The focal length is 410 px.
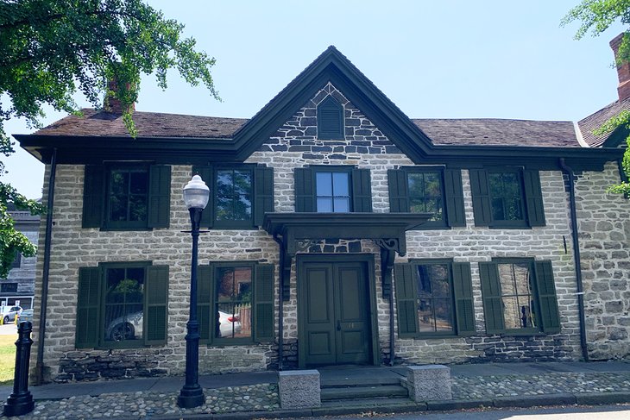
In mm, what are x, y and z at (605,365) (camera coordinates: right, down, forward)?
(6562, 3510, 9305)

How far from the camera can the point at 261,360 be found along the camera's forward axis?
29.6 ft

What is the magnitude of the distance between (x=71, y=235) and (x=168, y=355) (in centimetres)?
337

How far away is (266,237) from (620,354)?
896cm

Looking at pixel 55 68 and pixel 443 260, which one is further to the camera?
pixel 443 260

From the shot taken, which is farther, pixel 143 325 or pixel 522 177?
pixel 522 177

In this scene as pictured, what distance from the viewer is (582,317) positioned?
9.90 m

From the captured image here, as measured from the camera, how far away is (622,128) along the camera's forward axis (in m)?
10.7

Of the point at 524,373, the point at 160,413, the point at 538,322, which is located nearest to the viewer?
the point at 160,413

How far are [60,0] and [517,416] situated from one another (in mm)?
10790

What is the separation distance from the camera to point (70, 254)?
351 inches

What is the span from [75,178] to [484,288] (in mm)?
9773

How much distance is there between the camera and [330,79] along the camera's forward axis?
10.5 m

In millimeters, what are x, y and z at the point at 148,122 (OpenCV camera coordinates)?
(-4416, -2305, 10891)

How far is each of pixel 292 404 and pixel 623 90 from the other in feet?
45.0

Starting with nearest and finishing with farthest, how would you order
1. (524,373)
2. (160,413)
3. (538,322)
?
(160,413)
(524,373)
(538,322)

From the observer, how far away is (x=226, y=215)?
9539 mm

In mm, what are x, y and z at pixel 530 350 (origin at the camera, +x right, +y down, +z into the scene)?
(5086, 3323, 9727)

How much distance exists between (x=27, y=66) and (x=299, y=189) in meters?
6.34

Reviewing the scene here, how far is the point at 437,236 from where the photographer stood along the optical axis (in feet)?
32.7

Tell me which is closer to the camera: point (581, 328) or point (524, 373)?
point (524, 373)

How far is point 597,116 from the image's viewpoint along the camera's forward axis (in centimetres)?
1294

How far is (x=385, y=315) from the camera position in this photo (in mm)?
9461
